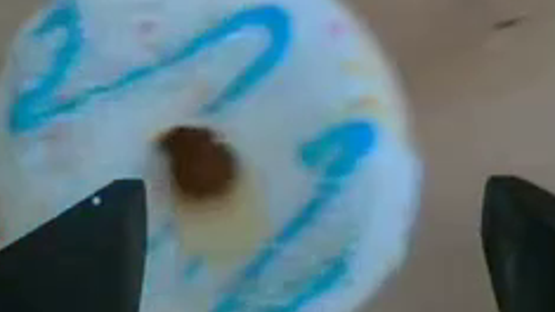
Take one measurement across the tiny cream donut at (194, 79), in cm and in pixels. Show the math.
Actual span ≈ 7.7 cm
Edge pixels: (45, 7), (364, 299)
Span in the image = √((364 - 45)² + (299 - 7)²) = 432 px
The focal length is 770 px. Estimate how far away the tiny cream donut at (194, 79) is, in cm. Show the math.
Depth = focal length · actual span / span in the image = 770 · 7.7 / 432 = 13.7 cm
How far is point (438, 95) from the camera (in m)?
0.154
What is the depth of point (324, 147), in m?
0.129
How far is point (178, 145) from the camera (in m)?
0.142
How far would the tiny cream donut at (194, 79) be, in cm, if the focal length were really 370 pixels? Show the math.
Depth = focal length · actual span / span in the image = 370 · 7.7 / 432 = 6.6 cm
